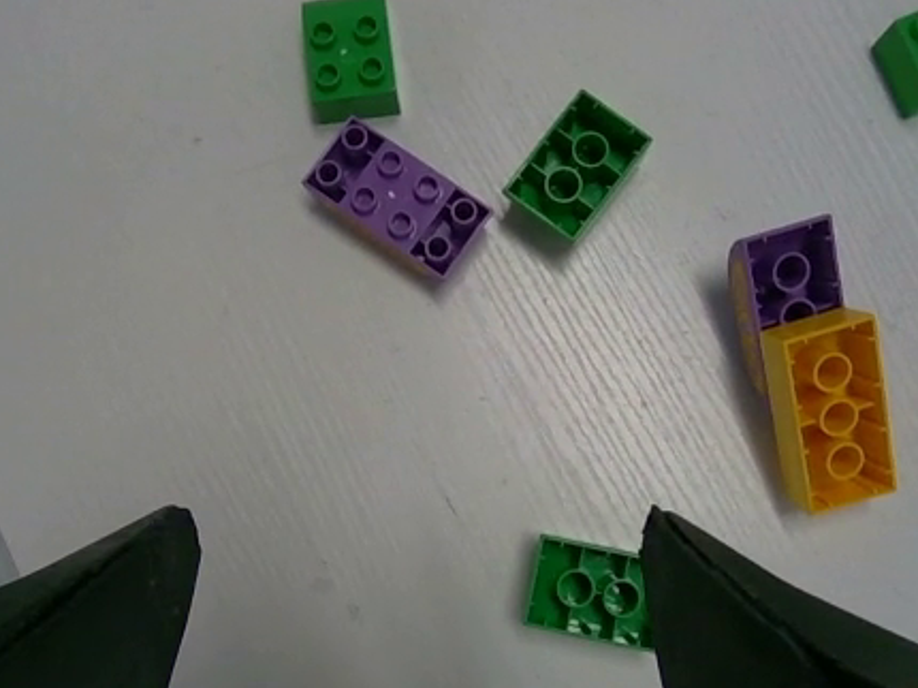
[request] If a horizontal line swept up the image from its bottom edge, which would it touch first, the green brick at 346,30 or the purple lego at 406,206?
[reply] the purple lego
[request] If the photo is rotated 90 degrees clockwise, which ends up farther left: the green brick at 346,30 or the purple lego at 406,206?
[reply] the purple lego
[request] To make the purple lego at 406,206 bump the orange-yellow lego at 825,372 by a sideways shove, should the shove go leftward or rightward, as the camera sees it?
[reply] rightward
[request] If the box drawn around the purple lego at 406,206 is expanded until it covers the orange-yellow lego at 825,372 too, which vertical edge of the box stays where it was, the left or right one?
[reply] left
